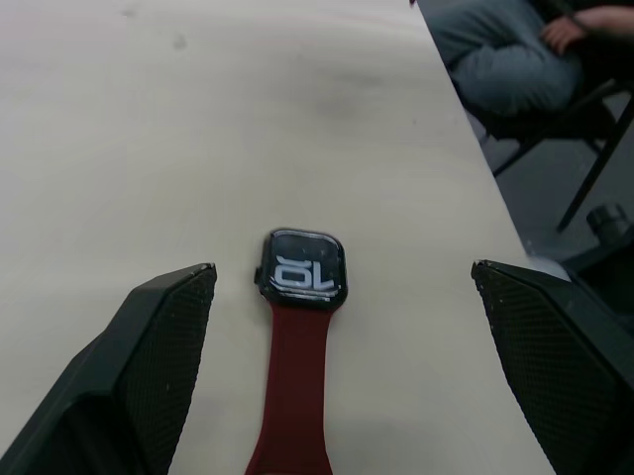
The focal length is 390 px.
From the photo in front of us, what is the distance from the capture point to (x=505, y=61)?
2.855 ft

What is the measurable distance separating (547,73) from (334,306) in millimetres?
970

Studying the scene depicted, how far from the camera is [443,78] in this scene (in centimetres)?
29.9

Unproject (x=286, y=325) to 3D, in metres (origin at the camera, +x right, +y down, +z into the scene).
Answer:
(-0.009, 0.031, 0.147)

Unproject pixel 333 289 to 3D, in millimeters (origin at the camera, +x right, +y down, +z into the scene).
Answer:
(9, 19, 154)

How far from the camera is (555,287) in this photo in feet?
0.25

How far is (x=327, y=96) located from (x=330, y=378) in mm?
182

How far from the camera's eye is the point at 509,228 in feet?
0.68

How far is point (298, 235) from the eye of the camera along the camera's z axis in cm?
17.1

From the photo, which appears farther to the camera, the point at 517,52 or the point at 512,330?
the point at 517,52

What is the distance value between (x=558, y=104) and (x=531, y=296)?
100.8 cm

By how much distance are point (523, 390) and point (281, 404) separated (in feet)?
0.25

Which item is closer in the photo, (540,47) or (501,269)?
(501,269)

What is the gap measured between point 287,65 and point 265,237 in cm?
15.3

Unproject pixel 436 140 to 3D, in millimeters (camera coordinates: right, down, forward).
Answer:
(79, -64, 245)

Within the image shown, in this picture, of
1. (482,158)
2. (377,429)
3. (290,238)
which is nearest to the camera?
(377,429)

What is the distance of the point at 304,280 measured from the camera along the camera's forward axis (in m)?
0.15

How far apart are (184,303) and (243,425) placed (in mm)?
61

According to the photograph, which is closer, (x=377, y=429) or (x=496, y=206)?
(x=377, y=429)

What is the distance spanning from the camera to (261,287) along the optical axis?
0.15 m

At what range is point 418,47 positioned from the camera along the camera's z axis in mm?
328

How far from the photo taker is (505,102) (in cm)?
88.0

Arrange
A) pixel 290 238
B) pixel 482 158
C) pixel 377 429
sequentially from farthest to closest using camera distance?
pixel 482 158
pixel 290 238
pixel 377 429
